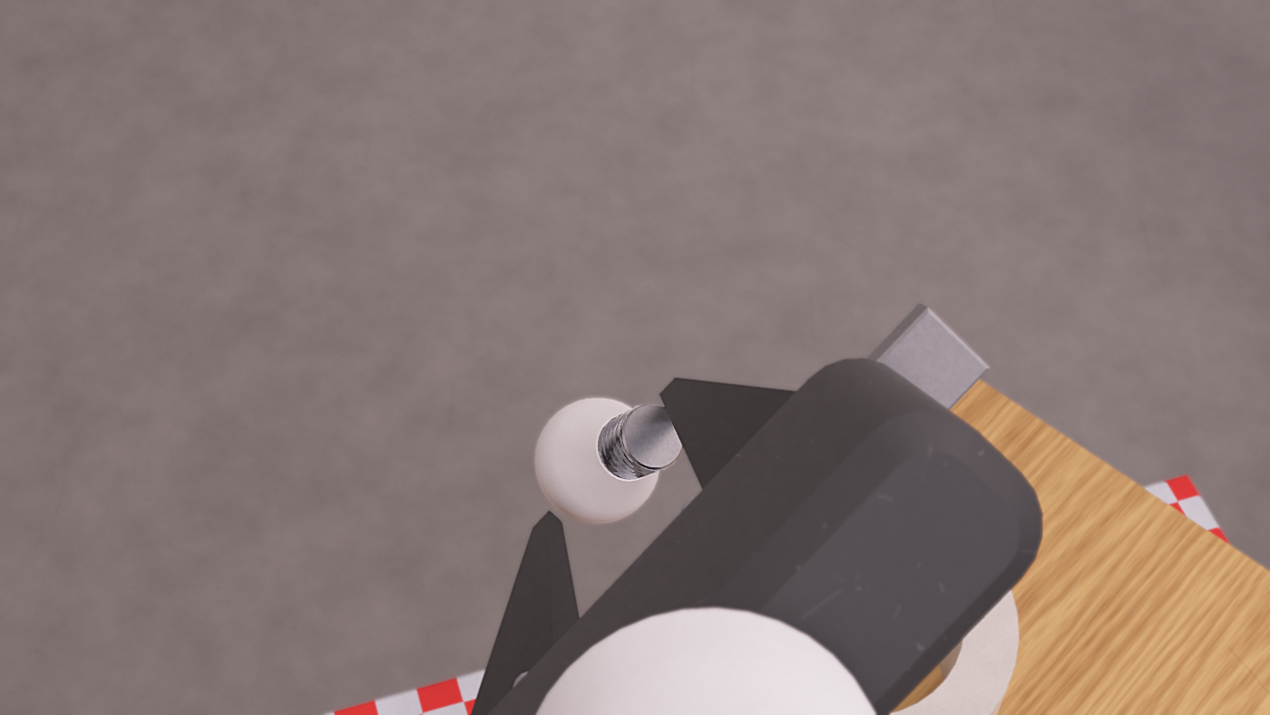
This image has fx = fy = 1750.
<question>How much distance separates the camera from the spot at pixel (8,7) in meters?</question>
<answer>1.931 m</answer>
<question>Which of the bulb located at (603,457) and the spot at pixel (1016,452) is at the greater distance from the camera?</question>
<answer>The spot at pixel (1016,452)</answer>
<question>I want to know how far the spot at pixel (703,671) is from the camera. Measure in meters.</question>
<answer>0.171 m</answer>
<question>Find the distance between the spot at pixel (973,158) and the camera. Measure in meters.</question>
<answer>1.799 m</answer>
